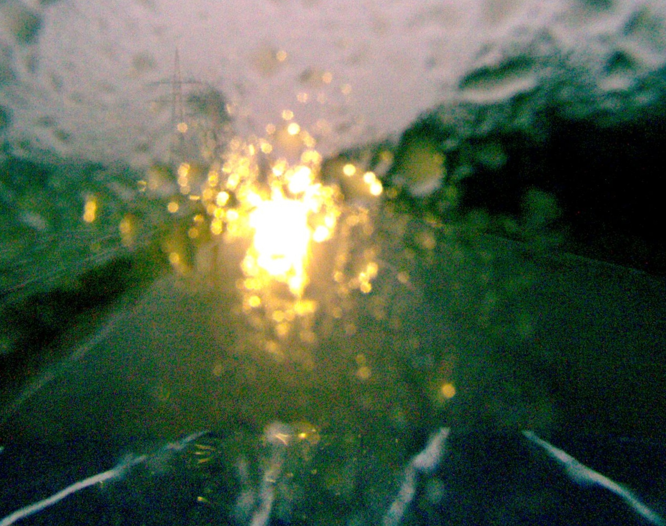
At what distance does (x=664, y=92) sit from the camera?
1404cm

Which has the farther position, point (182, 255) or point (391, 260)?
point (182, 255)

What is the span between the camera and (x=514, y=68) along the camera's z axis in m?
33.3

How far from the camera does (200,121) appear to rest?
30.5 m

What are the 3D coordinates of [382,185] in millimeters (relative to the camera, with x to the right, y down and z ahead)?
(5124, -8289, 50870)

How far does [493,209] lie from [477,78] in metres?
15.9

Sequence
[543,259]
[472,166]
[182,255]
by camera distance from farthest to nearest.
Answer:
[472,166], [182,255], [543,259]

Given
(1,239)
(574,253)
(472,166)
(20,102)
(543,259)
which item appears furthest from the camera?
(1,239)

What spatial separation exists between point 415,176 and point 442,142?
12.3m

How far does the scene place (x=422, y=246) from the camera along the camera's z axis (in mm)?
12728

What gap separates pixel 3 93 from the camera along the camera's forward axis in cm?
724

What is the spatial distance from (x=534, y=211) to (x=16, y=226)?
3987 cm

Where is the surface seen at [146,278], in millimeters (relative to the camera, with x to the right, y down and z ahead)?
(-3664, 308, 9192)

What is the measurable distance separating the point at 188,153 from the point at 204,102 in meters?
4.28

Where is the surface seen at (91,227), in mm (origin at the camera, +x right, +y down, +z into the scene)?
(-19619, -2821, 37038)

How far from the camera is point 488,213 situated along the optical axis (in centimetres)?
2438

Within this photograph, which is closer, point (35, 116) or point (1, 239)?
point (35, 116)

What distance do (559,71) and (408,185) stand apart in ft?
56.9

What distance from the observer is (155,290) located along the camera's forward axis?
8.07 metres

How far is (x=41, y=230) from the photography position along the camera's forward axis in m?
34.8

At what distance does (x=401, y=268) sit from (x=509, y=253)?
10.7 feet

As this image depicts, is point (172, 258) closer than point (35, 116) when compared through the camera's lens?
No

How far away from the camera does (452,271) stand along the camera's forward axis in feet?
30.6
